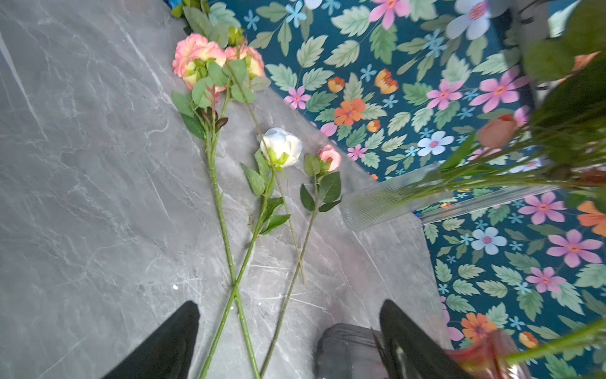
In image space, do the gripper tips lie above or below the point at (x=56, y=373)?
Above.

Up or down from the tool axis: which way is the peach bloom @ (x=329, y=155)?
Down.

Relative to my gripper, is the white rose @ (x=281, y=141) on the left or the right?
Left.

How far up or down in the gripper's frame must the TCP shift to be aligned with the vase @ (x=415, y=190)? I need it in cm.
Down: 9 cm.

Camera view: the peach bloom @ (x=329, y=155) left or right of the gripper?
Right.

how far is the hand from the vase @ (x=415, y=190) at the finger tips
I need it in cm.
38 cm.

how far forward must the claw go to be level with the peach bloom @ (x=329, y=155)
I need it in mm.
376 mm.

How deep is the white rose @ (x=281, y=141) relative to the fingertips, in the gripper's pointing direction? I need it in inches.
11 in.

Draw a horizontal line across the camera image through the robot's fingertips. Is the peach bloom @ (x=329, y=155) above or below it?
Above.

